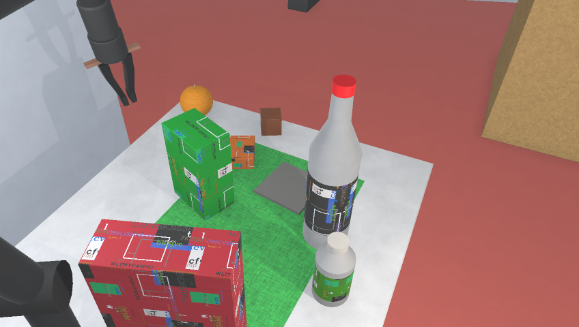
d(the box at (199,162), the bottle at (332,168)): 21 cm
distant one of the box at (199,162), the tile at (285,187): the tile
the tile at (285,187) distance from the block at (270,121): 17 cm
the spot at (157,156) compared to the bottle at (332,168), nearer: the bottle at (332,168)
extra camera distance the spot at (467,176) compared to the block at (270,121): 88 cm
viewer distance to the spot at (216,283): 45 cm
